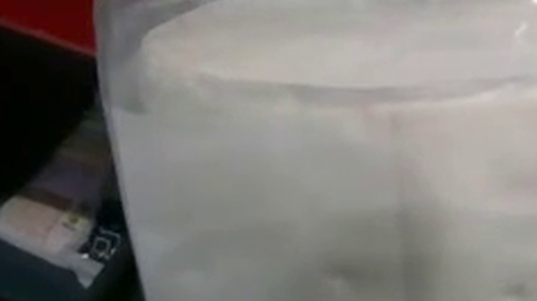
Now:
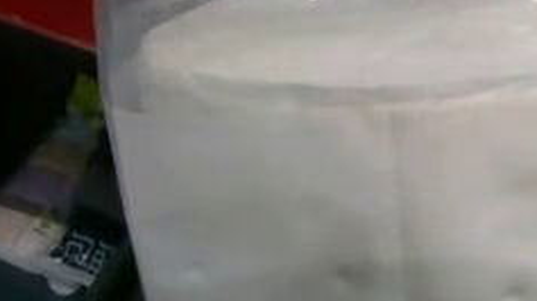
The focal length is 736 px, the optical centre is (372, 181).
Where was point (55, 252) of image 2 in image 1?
[83, 247]
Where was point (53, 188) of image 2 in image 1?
[81, 183]
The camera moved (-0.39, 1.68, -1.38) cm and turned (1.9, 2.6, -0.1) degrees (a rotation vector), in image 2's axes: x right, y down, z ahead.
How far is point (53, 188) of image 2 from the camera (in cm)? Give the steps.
Same point in image 1: (81, 183)
Lens distortion: small
With the camera's turn undone = (81, 183) rotated by (-1.9, -2.6, 0.1) degrees = (41, 207)
Parallax in y = 207 − 188 = 19 px
Pixels from centre = 207 − 181 = 26 px
Depth = (focal length × move down − pixels from centre × move ahead) / parallax = (736 × 1.68 − 26 × (-1.38)) / 19 = (1236.48 − (-35.88)) / 19 = 1272.36 / 19 = 67.0 cm
